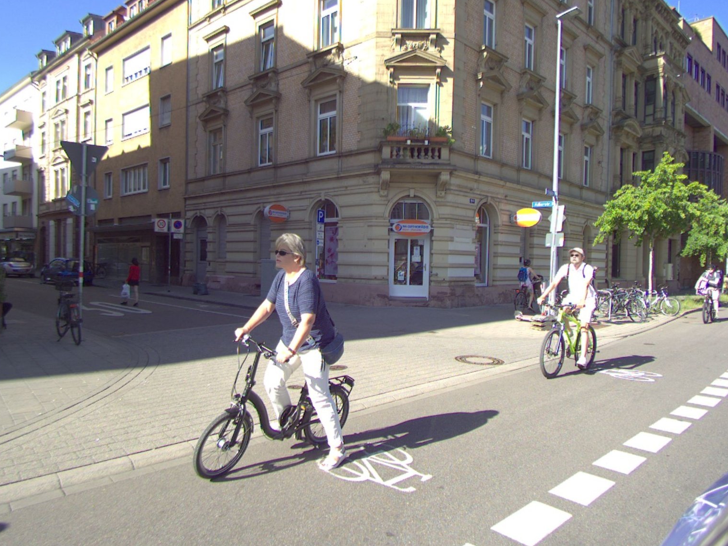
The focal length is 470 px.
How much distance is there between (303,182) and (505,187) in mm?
7766

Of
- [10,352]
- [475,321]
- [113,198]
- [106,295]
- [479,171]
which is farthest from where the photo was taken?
[113,198]

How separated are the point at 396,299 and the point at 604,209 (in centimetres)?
1462

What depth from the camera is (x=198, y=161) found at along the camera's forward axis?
2278 centimetres

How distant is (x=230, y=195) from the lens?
21021 millimetres

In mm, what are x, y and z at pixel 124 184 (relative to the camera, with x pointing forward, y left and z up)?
(27744, 14532, 5178)

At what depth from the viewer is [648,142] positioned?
28.3 m

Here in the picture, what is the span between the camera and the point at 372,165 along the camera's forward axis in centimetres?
1624

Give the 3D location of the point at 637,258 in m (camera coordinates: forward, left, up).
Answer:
(27.89, -15.39, 0.81)

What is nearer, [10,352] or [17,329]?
[10,352]

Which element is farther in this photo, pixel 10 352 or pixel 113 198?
pixel 113 198

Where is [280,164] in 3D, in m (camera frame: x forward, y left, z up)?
(19.04, 3.43, 4.27)

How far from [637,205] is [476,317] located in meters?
11.3

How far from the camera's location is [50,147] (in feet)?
111

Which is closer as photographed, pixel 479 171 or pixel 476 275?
pixel 479 171

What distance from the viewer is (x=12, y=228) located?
117 ft

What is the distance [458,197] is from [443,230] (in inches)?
49.4

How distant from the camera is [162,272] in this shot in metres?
25.4

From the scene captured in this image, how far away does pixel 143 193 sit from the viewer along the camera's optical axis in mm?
25936

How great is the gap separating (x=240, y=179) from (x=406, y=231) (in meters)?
8.73

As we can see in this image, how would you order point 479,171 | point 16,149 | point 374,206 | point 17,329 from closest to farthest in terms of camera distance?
point 17,329 → point 374,206 → point 479,171 → point 16,149

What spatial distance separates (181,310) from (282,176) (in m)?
7.14

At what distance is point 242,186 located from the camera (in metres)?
20.2
